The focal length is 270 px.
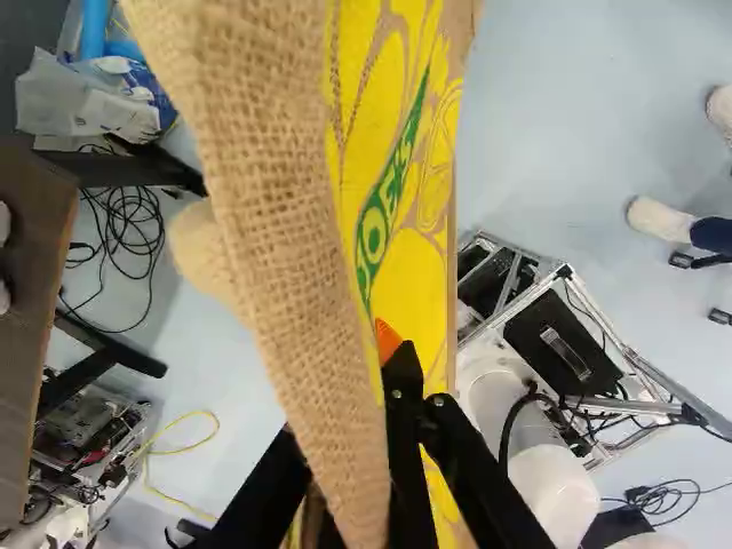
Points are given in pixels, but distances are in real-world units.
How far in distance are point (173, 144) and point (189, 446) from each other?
4.571 feet

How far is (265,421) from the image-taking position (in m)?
1.30

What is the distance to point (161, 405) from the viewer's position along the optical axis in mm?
1265

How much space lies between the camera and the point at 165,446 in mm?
1361

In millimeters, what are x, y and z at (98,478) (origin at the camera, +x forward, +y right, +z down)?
(965, -1030, 716)

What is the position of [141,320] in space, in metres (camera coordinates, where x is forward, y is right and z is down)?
(1.112, -0.972, 0.145)

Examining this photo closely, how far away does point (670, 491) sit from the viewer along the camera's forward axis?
1.38 metres

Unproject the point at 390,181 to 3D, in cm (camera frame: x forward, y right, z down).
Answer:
(13.2, 0.7, -5.1)

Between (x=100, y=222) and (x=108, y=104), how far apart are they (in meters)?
0.54

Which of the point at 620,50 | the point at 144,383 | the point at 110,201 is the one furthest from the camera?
the point at 144,383

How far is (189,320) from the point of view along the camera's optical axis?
111.1cm

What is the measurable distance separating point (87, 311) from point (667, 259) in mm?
2279

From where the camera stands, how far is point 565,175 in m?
0.89

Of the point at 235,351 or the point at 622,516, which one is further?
the point at 622,516

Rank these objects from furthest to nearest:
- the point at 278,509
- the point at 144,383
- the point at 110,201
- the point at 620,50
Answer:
the point at 144,383 > the point at 110,201 > the point at 620,50 > the point at 278,509

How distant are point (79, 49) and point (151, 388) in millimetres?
1252

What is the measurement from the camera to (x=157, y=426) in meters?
1.31

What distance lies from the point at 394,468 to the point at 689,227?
48.96 inches

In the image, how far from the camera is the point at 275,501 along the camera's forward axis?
8.9 centimetres

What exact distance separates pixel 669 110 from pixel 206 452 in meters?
2.33

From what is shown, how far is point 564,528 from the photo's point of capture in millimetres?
346

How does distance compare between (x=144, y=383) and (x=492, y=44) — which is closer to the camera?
(x=492, y=44)
